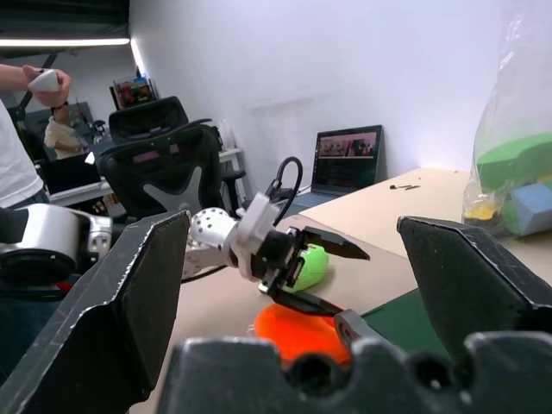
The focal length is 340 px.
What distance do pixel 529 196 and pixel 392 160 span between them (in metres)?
0.559

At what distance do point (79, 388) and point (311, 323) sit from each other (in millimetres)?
322

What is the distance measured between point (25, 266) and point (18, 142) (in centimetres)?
70.1

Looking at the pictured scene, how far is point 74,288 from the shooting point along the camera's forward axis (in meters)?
0.061

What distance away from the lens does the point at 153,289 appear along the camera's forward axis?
70 millimetres

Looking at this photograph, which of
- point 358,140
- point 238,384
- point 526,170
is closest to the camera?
point 238,384

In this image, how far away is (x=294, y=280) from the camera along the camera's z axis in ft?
1.236

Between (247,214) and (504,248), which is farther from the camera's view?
(247,214)

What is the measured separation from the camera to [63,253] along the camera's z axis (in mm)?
312

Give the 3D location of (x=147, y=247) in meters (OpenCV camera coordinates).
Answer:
(-0.025, 0.009, 0.070)

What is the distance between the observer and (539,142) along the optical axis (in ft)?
1.440

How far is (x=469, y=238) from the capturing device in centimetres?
7.2

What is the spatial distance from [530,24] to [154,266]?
0.533 m

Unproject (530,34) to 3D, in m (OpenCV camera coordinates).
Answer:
(0.317, -0.211, 0.412)

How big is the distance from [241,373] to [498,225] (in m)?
0.533

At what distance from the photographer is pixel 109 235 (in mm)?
356

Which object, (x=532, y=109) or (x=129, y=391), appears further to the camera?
(x=532, y=109)

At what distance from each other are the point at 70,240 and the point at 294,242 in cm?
22.3

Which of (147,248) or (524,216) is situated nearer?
(147,248)

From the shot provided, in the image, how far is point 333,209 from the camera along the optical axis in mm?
780

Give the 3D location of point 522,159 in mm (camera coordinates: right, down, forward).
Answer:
(337, -62, 452)

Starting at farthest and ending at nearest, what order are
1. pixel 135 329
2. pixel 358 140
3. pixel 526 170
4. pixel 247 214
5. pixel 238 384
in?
pixel 358 140, pixel 526 170, pixel 247 214, pixel 135 329, pixel 238 384

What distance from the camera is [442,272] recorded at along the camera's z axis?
8.1 cm
